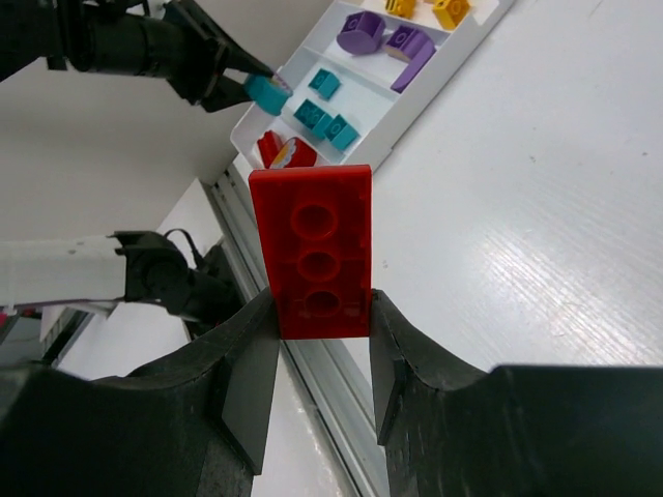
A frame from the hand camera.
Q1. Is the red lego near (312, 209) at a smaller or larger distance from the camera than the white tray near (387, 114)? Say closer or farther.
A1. Closer

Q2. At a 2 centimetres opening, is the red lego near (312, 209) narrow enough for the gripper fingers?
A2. Nope

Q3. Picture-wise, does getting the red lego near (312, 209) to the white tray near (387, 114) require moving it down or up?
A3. Up

